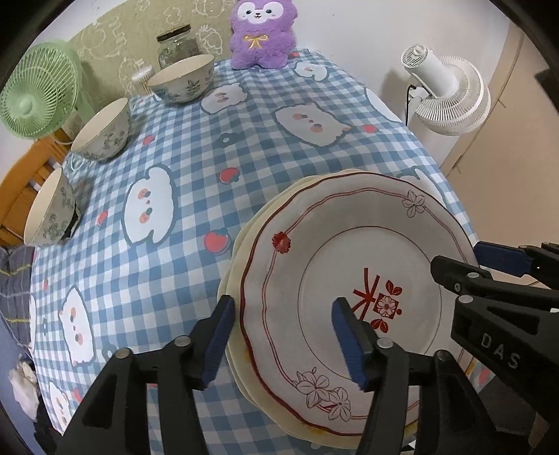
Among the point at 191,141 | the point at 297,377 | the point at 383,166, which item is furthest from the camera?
the point at 191,141

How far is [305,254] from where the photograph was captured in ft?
0.46

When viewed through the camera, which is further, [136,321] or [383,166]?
[383,166]

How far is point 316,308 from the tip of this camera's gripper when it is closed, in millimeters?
25

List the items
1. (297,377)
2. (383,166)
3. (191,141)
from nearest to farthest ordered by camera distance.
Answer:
(297,377)
(383,166)
(191,141)

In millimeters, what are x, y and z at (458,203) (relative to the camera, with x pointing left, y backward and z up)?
(-213, -191, 49)

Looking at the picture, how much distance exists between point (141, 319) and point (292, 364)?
0.489 ft

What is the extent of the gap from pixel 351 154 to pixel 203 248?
0.612 feet

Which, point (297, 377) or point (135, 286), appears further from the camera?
point (135, 286)

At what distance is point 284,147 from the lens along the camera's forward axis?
0.742 feet

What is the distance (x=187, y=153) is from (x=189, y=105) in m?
0.14

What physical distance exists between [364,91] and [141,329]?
0.44m

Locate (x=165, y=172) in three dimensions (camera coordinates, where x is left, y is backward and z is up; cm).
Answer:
(14.4, -22.7, 8.9)

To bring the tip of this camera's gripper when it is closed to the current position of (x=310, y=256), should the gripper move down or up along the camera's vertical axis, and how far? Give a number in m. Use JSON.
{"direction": "up", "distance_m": 0.027}

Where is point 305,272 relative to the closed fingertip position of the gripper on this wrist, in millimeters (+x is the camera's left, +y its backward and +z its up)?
(-16, -11, 16)

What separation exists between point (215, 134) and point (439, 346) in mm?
326

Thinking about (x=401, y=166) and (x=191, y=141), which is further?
(x=191, y=141)

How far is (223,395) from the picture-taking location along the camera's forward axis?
0.14 m

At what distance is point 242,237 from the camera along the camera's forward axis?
146 millimetres

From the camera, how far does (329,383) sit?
0.353 feet

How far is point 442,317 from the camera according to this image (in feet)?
0.40

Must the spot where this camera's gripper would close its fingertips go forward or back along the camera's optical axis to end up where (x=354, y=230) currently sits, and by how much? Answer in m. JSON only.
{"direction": "forward", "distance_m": 0.020}

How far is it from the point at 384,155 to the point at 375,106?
0.12 m

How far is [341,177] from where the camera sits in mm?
144

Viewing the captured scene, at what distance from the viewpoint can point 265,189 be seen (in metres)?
0.20

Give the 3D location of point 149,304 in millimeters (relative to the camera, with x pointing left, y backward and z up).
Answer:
(123, -167, -56)

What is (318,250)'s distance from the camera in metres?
0.15
